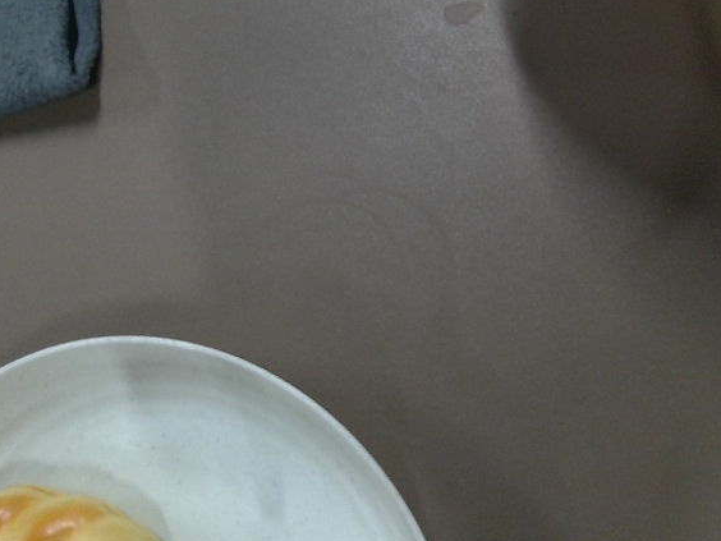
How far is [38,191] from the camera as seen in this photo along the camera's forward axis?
222 millimetres

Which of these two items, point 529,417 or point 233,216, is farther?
point 233,216

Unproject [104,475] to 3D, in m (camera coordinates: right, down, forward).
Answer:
(-0.088, 0.070, 0.200)

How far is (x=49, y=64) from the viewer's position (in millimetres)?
211

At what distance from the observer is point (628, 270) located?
18.5 cm

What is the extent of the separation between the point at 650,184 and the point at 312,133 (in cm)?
11.1

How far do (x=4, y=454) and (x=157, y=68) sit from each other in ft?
0.489

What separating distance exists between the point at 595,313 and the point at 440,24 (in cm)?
10.9

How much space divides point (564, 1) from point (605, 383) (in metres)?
0.125

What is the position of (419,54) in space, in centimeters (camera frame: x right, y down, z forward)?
(2.0, -7.4, 20.4)

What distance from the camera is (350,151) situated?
204 mm

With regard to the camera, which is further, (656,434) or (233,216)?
(233,216)

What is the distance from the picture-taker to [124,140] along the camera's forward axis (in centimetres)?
21.9

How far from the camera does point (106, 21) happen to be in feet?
0.741

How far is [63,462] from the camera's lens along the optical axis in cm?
20.2

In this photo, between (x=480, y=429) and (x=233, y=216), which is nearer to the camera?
(x=480, y=429)

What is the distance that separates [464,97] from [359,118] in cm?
3.6

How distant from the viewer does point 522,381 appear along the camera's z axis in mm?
186

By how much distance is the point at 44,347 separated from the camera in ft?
0.703

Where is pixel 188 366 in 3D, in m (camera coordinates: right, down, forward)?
(-0.054, 0.030, 0.185)

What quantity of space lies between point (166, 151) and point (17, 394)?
9.8 cm
